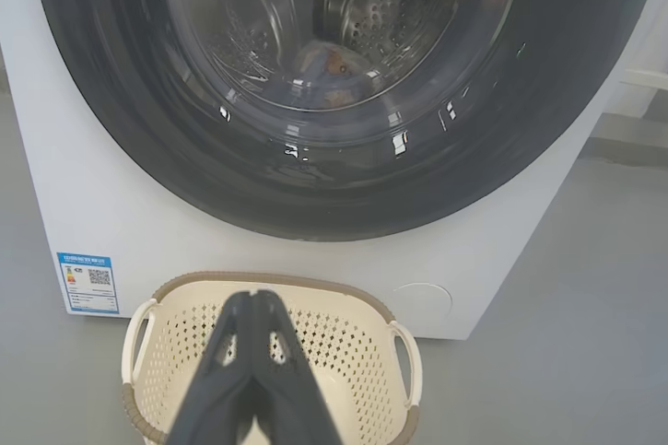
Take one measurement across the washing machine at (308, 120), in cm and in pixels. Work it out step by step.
True size ≈ 55.7 cm
Edge pixels: (17, 120), (595, 120)
Size in the image = 595 - 17 = 578 px
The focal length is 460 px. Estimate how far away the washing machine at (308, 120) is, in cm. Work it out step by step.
Distance = focal length · true size / size in the image = 460 · 55.7 / 578 = 44.3 cm
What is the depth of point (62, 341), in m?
0.528
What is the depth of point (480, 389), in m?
0.568
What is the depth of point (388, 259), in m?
0.529
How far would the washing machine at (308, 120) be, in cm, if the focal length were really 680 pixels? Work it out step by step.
Distance = focal length · true size / size in the image = 680 · 55.7 / 578 = 65.5 cm
